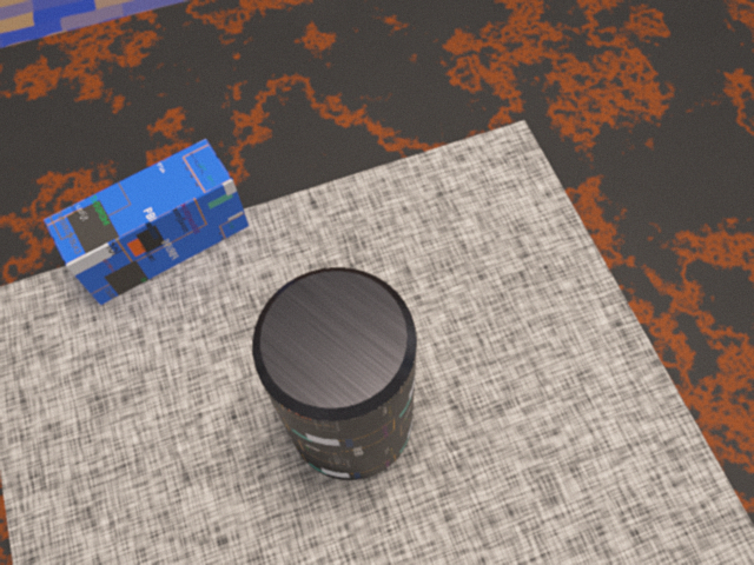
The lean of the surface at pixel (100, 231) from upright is 90 degrees.
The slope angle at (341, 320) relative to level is 0 degrees.
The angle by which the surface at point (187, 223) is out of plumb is 0 degrees.
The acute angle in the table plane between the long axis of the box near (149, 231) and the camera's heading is 61 degrees.
